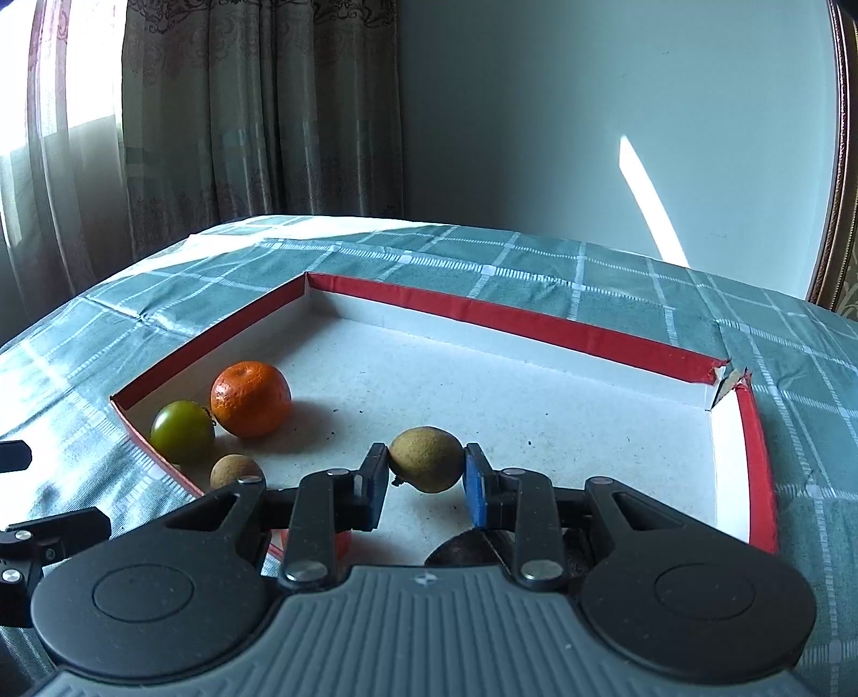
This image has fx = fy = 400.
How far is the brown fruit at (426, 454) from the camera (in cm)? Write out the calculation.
True span ≈ 2.3 cm
Endpoints: (422, 427), (432, 493)
Span in pixels = √((432 - 422)² + (493 - 427)²) = 67 px
Depth = focal length · true span / span in pixels = 400 · 2.3 / 67 = 13.7 cm
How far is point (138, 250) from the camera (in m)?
0.670
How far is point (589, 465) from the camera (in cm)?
18.3
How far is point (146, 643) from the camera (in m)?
0.033
